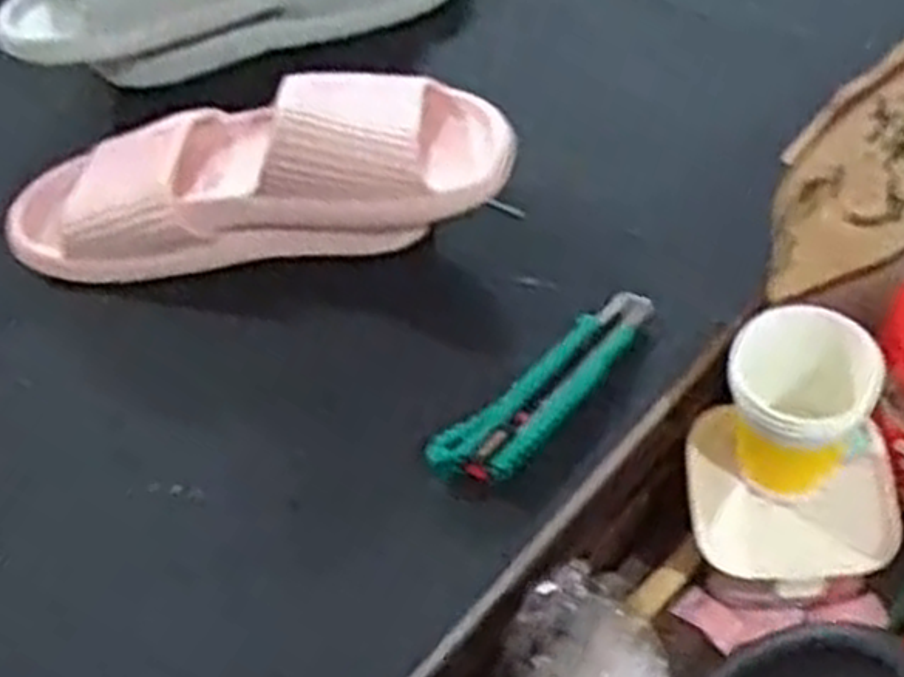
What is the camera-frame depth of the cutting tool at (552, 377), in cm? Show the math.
Opposite edges: (439, 475), (651, 303)
True size across the line of sight: about 14.9 cm
Apparent size = sqrt((651 - 439)^2 + (475 - 303)^2) = 273 px
Focal length: about 1230 px
Distance = focal length * true size / apparent size = 1230 * 14.9 / 273 = 67.1 cm
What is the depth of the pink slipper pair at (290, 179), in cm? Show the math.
Opposite edges: (9, 204), (518, 147)
True size across the line of sight: about 30.3 cm
Apparent size = sqrt((518 - 9)^2 + (204 - 147)^2) = 512 px
Distance = focal length * true size / apparent size = 1230 * 30.3 / 512 = 72.8 cm
